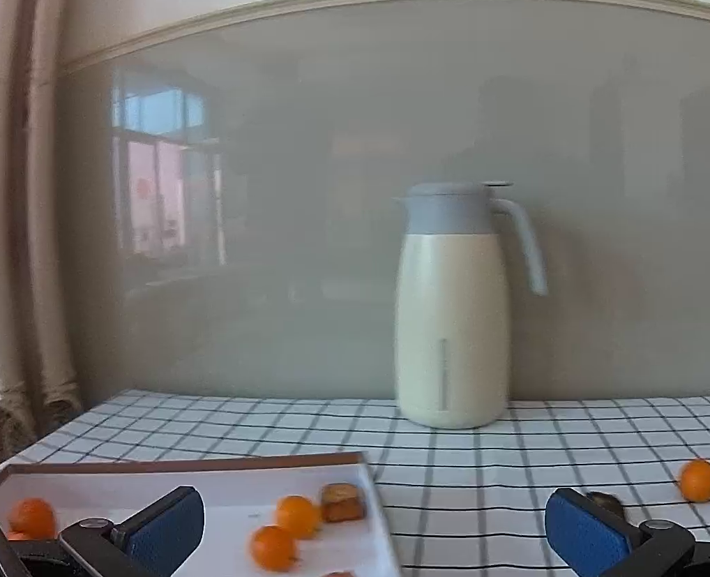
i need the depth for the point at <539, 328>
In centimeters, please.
64.1
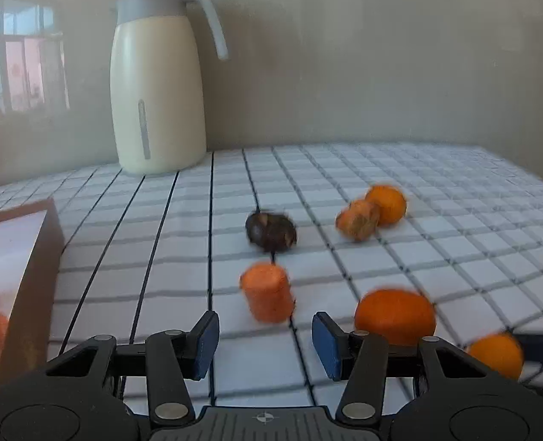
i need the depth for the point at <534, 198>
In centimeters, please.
34.8
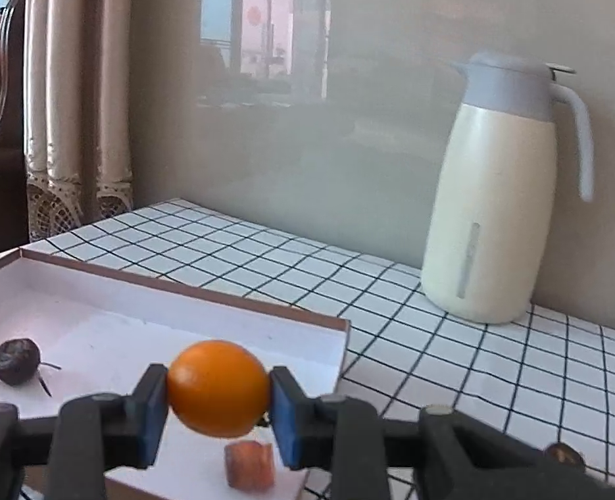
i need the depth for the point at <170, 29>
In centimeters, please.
72.4
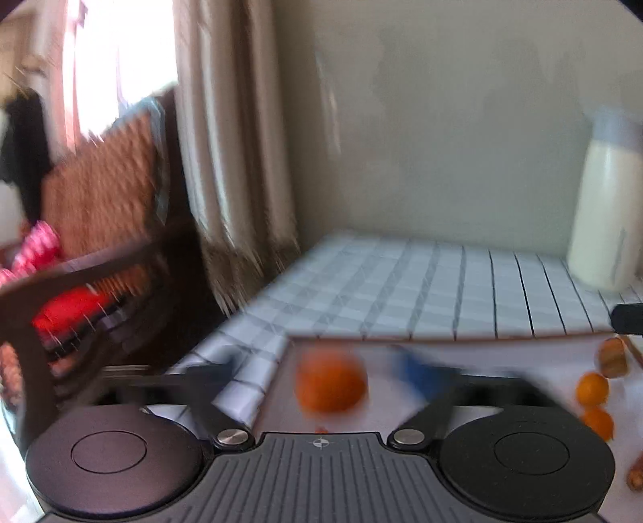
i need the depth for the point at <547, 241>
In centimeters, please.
41.5
